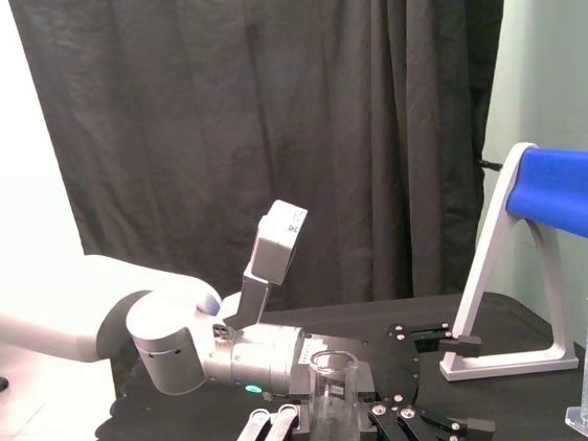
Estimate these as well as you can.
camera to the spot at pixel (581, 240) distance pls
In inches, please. 35.5
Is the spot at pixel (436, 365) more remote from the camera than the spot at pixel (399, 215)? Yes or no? No.
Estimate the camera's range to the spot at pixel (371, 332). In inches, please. 23.9
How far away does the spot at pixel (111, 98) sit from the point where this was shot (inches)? 47.2
